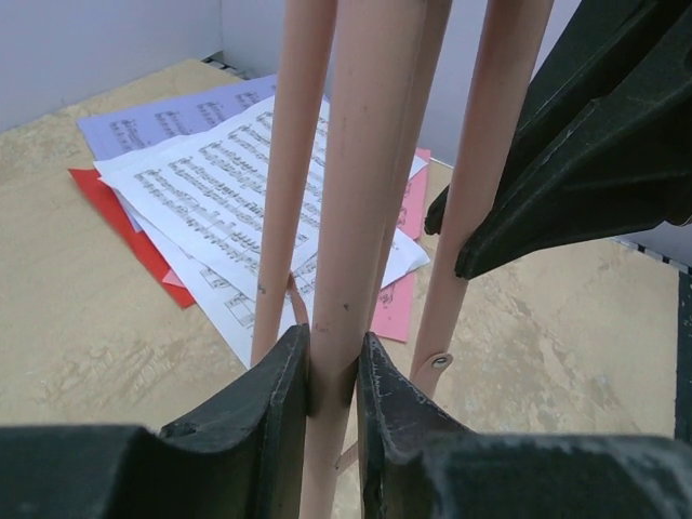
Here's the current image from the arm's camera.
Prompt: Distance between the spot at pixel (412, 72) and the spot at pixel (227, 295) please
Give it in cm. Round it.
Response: approx 33 cm

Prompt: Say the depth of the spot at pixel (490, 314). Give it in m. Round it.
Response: The camera is 0.42 m from the spot at pixel (490, 314).

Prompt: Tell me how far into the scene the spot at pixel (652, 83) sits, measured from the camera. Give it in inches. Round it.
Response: That's 5 in.

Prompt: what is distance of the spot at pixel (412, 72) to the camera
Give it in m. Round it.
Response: The spot at pixel (412, 72) sits about 0.08 m away.

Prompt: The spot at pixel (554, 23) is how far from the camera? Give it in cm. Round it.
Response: I'd say 48 cm.

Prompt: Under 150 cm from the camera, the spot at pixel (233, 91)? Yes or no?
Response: Yes

